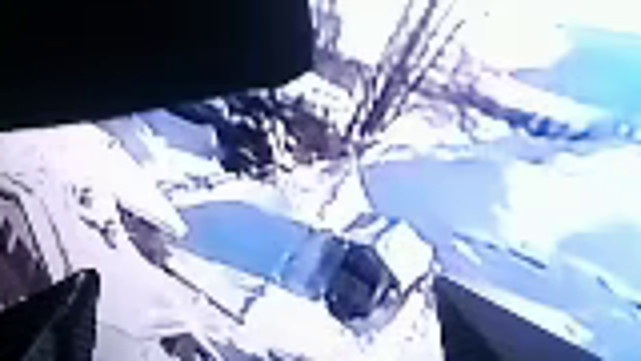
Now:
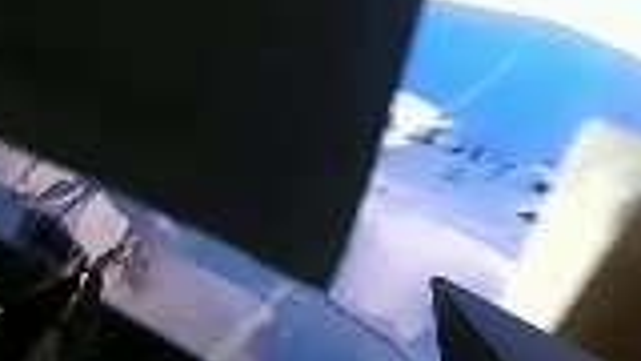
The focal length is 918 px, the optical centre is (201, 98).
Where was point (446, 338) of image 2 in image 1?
on the gripper
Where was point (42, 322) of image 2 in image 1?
on the gripper
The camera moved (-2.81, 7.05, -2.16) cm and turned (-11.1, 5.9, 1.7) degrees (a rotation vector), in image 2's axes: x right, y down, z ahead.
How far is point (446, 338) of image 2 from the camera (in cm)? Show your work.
Same point in image 1: it moves with the camera, so can't triangulate
Depth ≈ 15.5 cm
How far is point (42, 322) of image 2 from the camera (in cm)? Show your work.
Same point in image 1: it moves with the camera, so can't triangulate
Depth ≈ 13.8 cm
